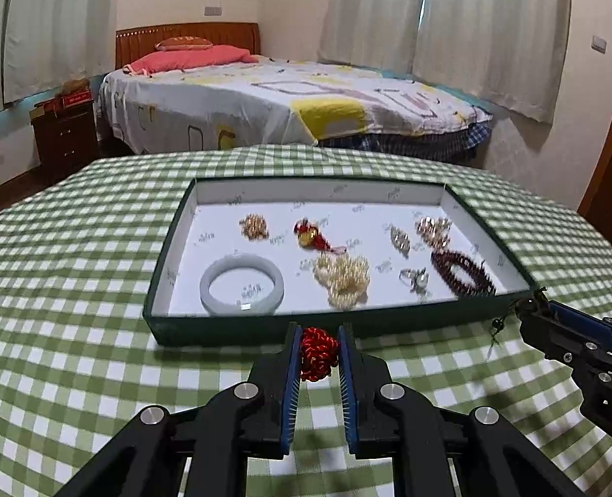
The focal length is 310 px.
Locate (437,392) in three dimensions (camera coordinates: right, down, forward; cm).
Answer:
(9.1, 10.0, 18.1)

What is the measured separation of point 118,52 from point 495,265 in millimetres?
2556

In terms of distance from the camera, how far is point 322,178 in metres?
0.362

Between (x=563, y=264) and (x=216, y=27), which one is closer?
(x=563, y=264)

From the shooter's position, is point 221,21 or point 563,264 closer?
point 563,264

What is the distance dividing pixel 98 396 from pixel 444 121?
1310mm

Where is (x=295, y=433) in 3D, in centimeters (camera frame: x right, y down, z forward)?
(-0.7, 10.9, 15.7)

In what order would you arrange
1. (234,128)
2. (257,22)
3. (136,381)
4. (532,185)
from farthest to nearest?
(257,22) → (532,185) → (234,128) → (136,381)

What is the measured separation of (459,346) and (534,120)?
1.716m

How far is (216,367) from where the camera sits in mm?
190

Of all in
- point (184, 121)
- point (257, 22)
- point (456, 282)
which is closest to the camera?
point (456, 282)

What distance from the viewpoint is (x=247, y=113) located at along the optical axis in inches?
25.54

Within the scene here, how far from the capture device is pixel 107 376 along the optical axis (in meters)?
0.169

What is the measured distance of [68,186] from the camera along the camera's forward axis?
390 mm

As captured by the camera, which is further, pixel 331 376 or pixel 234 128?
pixel 234 128

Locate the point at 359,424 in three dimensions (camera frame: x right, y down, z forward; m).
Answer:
(0.013, 0.045, 0.068)

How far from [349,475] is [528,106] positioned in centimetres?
179.2

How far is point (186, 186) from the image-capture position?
15.60 inches

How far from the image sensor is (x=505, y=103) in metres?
1.287

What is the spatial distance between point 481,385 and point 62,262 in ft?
1.342

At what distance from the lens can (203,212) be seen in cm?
33.8

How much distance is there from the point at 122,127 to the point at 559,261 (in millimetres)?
1927

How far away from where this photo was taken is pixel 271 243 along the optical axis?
0.993 feet
